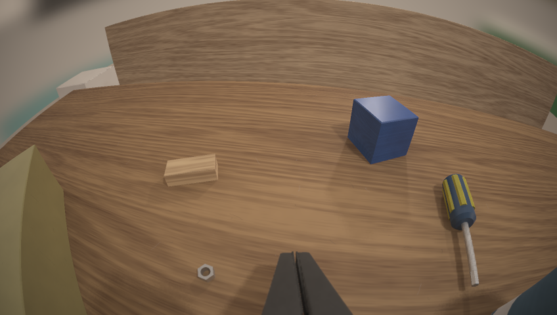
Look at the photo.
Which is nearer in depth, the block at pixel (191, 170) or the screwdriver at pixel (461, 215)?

the screwdriver

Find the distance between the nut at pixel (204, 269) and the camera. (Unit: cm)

13.4 centimetres

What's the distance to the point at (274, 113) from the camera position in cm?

28.4 centimetres

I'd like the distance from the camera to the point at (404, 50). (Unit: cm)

43.4 centimetres

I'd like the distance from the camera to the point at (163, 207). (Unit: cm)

17.5 centimetres

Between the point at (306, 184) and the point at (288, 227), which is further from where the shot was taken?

the point at (306, 184)

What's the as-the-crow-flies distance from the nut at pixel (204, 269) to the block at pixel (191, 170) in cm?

8.5 centimetres

